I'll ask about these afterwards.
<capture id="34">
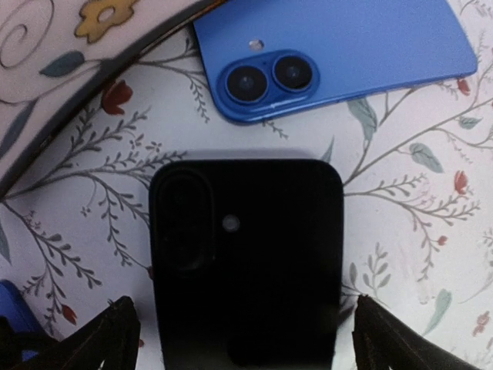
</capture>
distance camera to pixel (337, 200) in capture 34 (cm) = 9.2
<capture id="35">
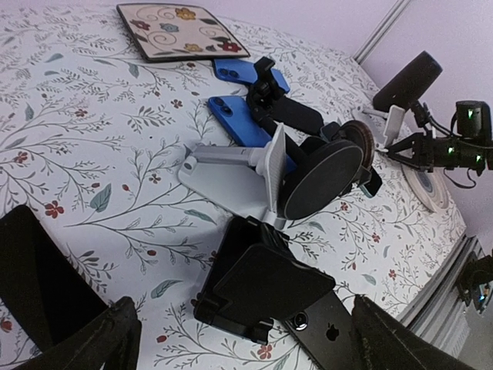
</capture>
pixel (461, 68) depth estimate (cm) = 54.8
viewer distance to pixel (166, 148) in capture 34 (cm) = 9.8
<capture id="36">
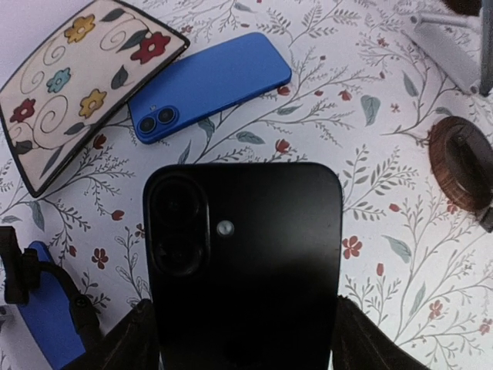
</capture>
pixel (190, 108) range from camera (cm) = 21.1
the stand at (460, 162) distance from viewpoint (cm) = 17.6
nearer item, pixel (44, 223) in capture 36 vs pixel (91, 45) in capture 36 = pixel (44, 223) in capture 36
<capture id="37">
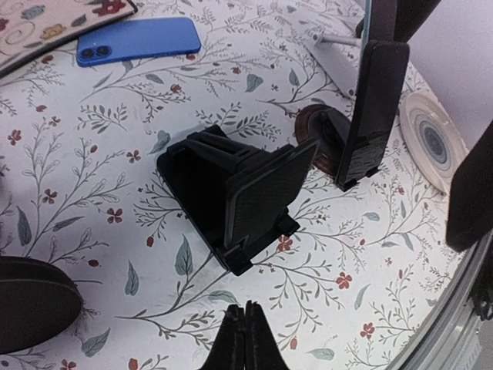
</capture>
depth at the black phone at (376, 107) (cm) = 20.7
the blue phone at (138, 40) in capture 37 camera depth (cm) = 25.9
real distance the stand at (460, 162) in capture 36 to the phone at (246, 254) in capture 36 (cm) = 21.3
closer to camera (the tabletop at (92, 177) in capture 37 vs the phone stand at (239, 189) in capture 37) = phone stand
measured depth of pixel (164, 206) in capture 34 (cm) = 8.9
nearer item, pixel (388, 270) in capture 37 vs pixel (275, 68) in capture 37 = pixel (388, 270) in capture 37
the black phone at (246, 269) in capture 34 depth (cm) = 8.9
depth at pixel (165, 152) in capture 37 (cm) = 21.4
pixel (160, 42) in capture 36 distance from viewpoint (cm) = 22.8
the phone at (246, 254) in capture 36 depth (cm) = 8.8
